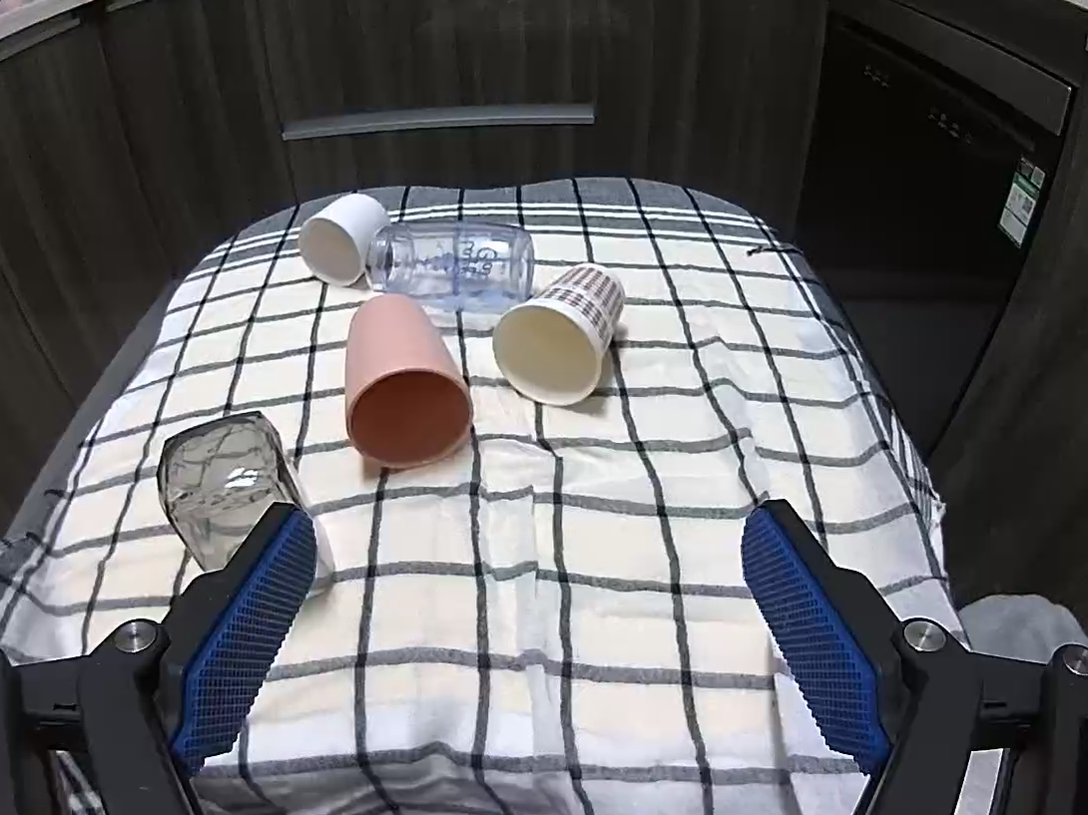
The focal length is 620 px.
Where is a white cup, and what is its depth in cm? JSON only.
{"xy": [332, 240], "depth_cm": 50.0}
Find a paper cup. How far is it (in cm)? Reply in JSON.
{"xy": [549, 344], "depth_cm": 38.6}
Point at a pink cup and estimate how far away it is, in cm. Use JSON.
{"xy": [410, 412], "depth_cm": 37.0}
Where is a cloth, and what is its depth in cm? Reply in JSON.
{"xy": [532, 722], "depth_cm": 24.1}
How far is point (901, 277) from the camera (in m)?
0.735
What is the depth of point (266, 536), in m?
0.095
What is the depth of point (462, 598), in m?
0.294
